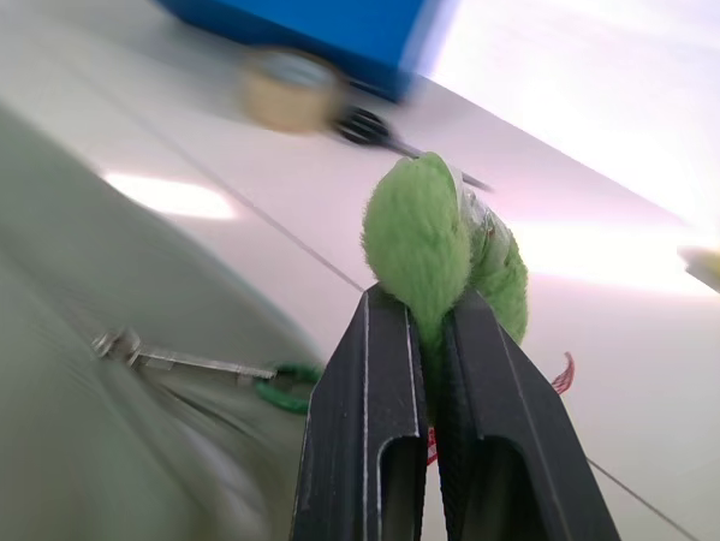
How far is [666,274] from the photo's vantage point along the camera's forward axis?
17.38 inches

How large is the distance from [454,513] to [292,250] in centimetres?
28.5

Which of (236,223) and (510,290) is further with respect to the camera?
(236,223)

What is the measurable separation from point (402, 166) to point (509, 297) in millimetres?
41

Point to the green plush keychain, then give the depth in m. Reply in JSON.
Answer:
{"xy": [436, 248], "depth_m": 0.078}

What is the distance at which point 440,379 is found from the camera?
7.3cm

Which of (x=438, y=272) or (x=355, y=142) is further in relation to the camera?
(x=355, y=142)

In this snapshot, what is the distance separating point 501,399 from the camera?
0.06 meters

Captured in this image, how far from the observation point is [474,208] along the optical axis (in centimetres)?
9.6

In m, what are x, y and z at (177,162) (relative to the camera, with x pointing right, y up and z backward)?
(-0.148, 0.088, -0.385)

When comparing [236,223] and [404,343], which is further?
[236,223]

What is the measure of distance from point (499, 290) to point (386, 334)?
4.4 centimetres

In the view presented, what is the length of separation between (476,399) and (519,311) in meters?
0.05

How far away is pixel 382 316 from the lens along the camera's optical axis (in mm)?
73

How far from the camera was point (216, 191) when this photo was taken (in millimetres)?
372

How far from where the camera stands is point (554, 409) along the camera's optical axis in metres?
0.06

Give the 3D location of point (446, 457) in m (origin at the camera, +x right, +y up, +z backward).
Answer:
(0.013, -0.028, -0.070)

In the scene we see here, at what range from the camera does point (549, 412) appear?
6.3 cm
